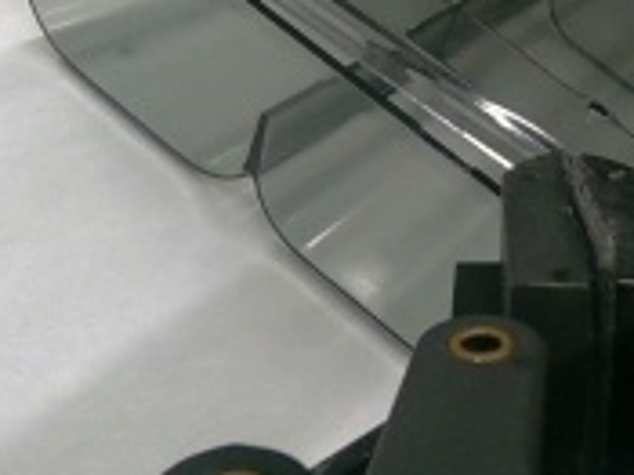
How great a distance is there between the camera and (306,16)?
0.119 m

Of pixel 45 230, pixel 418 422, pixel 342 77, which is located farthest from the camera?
pixel 45 230

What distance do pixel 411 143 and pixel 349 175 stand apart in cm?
2.0

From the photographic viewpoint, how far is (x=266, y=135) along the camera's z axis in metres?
0.137

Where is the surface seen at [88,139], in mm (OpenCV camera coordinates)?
(-41, -19, 158)

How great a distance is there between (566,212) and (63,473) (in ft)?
0.254

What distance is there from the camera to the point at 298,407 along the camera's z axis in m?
0.130

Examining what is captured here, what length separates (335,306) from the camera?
0.475 feet

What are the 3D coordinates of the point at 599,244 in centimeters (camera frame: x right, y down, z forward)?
(3.1, 0.1, 8.3)

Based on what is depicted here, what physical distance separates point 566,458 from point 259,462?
0.115ft

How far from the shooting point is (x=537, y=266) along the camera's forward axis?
0.262ft

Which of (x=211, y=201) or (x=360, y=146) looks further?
(x=211, y=201)

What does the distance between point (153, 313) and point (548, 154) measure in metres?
0.071

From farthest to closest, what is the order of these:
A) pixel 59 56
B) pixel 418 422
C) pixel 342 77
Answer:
pixel 59 56, pixel 342 77, pixel 418 422

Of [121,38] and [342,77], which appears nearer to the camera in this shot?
[342,77]

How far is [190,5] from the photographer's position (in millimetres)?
132

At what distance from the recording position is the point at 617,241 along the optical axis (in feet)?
0.269

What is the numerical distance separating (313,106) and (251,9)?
0.68 inches

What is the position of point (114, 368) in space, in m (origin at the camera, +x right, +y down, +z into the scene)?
(-0.030, 0.020, 0.129)

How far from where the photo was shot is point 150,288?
0.140m

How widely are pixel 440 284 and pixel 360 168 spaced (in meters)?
0.031

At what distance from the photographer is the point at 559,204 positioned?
91 millimetres
